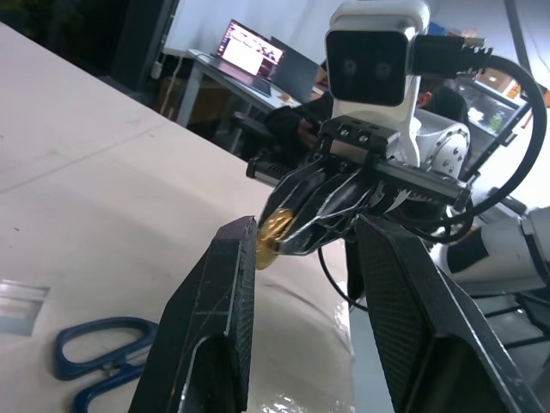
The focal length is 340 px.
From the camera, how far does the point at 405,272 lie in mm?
69

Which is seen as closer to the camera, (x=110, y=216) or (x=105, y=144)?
(x=110, y=216)

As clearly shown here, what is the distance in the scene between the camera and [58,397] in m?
0.204

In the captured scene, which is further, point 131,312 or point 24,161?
point 24,161

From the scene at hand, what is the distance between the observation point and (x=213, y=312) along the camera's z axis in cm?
6.2

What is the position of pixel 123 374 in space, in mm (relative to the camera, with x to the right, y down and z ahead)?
(-103, 113, 228)

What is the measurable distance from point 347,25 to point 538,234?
0.268m

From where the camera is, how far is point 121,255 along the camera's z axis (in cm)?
31.4

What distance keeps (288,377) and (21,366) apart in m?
0.198

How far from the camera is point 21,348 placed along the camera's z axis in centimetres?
21.5

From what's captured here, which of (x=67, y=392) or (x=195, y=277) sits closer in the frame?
(x=195, y=277)

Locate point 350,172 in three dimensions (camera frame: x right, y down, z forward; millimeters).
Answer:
(36, -17, 162)

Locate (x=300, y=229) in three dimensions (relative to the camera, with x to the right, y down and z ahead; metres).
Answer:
(0.009, 0.007, 0.115)

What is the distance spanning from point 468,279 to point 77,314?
14.14 inches

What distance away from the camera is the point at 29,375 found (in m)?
0.206

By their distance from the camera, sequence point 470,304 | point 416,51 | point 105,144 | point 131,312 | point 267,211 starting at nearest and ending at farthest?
point 470,304 → point 267,211 → point 416,51 → point 131,312 → point 105,144

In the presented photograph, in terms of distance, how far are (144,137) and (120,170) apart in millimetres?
126

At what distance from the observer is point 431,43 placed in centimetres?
14.9

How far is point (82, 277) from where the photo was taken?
276 millimetres

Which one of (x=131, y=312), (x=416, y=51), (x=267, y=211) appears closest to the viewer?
(x=267, y=211)

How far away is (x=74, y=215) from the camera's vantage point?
32.5 centimetres

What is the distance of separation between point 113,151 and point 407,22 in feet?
1.355

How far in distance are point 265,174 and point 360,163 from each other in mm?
60
